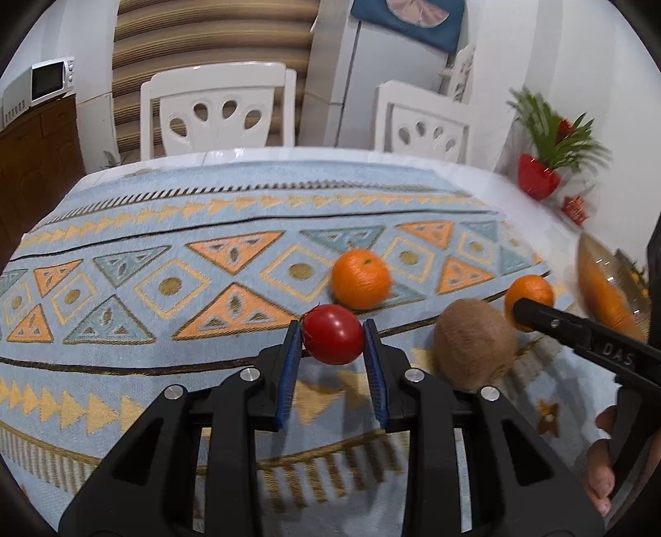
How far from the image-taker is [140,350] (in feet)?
0.394

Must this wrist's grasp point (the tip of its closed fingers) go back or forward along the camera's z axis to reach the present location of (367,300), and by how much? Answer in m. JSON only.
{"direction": "forward", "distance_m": 0.033}

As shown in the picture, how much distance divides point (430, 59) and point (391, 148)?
73.6 cm

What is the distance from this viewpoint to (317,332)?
111 mm

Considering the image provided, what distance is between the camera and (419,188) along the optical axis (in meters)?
0.350

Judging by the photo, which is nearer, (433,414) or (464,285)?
(433,414)

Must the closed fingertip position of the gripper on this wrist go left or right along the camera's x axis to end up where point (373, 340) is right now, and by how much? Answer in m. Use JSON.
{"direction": "right", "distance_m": 0.018}

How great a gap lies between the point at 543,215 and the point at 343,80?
880 mm

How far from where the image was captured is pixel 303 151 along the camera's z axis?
420 millimetres

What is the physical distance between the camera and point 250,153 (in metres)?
0.389

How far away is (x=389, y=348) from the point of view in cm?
9.8

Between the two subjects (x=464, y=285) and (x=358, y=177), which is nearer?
(x=464, y=285)

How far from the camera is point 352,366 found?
0.144 m

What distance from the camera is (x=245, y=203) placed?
0.237m

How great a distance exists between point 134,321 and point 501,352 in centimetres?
22.8

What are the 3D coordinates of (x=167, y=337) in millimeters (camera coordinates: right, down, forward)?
(-103, 46, 132)

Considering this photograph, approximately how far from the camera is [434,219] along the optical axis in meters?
0.280

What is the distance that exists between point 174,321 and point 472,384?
188mm

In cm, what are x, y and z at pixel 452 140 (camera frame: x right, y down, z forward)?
(37.2, -37.9, 64.7)

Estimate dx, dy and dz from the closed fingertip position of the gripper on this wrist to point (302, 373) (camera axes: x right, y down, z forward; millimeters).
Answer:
(-16, 28, 6)

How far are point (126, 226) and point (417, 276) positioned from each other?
28.1 cm

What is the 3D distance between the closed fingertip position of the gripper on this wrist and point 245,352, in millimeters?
53

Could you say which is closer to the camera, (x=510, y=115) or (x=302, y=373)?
(x=302, y=373)

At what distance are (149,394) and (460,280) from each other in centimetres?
25.9

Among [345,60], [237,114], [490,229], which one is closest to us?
[490,229]

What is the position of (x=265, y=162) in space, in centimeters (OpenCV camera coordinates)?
(-9.8, -15.4, 35.4)

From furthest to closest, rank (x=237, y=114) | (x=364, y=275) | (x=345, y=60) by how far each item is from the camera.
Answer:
(x=345, y=60)
(x=237, y=114)
(x=364, y=275)
